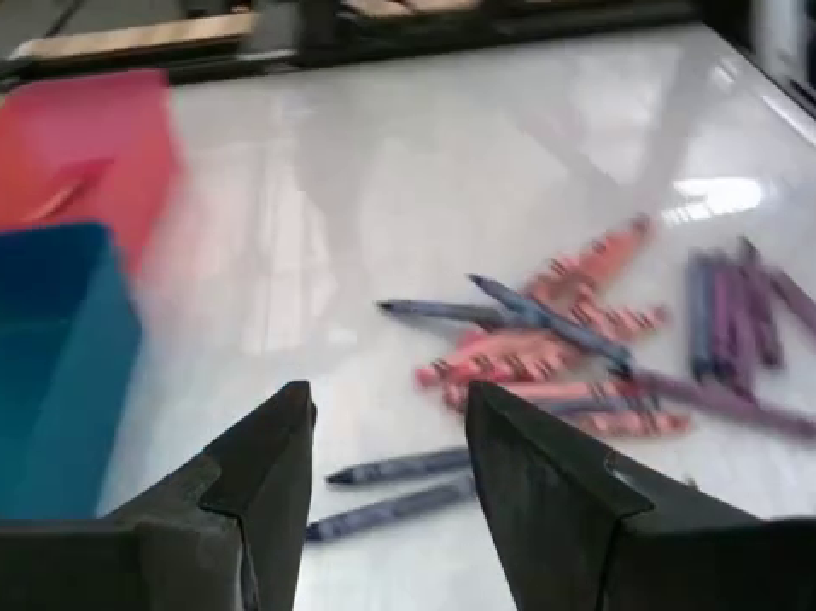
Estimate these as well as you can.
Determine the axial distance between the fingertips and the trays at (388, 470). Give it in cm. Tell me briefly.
Roughly 11.9 cm.
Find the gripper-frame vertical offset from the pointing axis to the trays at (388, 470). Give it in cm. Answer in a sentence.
The trays at (388, 470) are 10.0 cm down.
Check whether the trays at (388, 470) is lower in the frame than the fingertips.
Yes.
